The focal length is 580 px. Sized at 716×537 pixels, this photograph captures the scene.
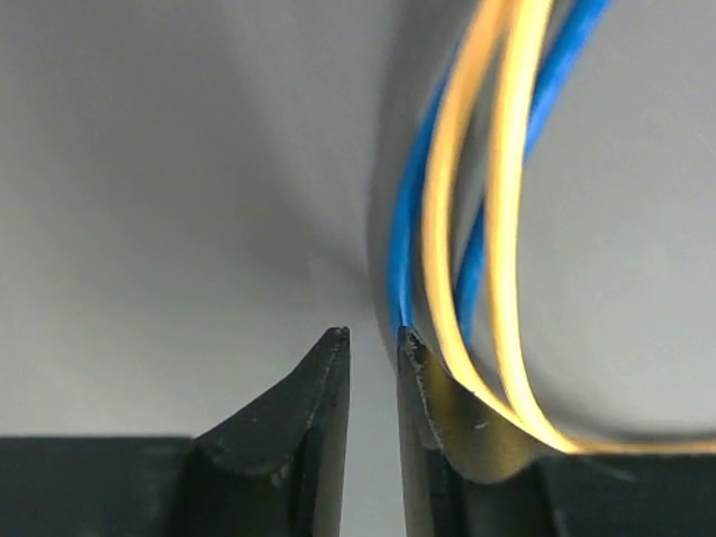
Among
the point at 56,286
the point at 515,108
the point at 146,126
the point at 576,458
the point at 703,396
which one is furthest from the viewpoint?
the point at 703,396

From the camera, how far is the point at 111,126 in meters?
0.134

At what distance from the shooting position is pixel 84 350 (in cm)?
16.8

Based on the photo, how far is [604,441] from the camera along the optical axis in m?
0.193

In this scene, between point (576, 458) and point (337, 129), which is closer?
point (576, 458)

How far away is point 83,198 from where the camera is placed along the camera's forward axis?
0.469 ft

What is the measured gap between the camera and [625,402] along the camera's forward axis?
183 mm

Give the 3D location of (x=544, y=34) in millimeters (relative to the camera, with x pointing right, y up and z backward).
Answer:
(40, 51, -124)

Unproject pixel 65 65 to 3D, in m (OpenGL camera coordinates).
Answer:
(-0.064, 0.044, -0.126)

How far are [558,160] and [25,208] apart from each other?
0.133 metres

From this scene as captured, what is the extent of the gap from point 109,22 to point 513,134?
8.7 centimetres

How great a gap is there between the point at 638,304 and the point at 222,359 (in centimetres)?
12.2

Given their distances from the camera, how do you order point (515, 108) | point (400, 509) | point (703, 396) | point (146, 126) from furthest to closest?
point (400, 509), point (703, 396), point (146, 126), point (515, 108)

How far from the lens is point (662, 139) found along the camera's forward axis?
0.137 meters

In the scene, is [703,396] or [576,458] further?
[703,396]

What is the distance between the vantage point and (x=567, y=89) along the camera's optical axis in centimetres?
13.0

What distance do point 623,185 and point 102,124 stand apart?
0.416ft

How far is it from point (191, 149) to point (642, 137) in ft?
0.355

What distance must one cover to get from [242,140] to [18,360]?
9.9 centimetres

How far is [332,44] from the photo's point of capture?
0.409ft

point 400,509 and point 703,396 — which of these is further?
point 400,509

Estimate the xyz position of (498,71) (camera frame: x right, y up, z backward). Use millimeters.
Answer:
(31, 44, -127)

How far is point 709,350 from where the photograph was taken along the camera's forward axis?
172 millimetres
